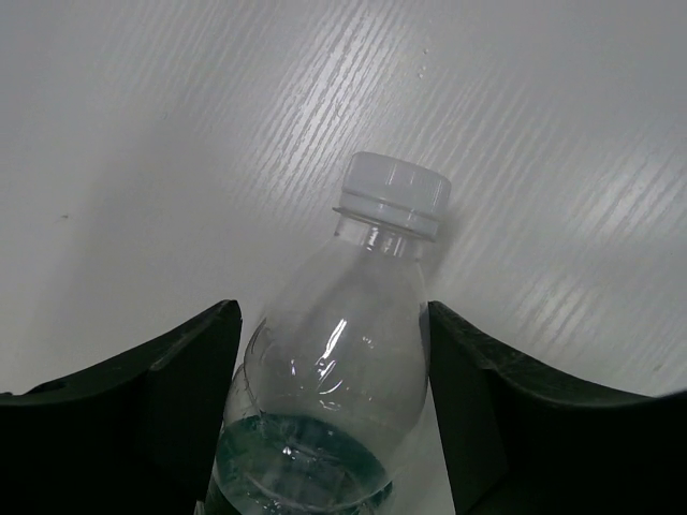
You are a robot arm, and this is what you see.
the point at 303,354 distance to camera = 122 mm
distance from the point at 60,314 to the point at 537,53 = 221 mm
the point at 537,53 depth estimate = 150 mm
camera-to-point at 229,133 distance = 167 mm
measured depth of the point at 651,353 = 154 mm
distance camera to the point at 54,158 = 177 mm
